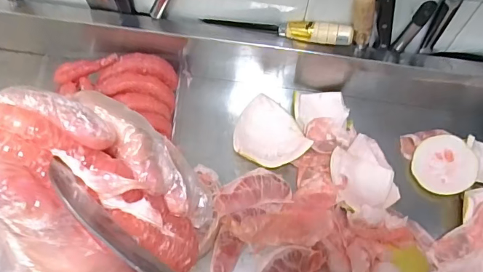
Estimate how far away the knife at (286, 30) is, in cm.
56.9
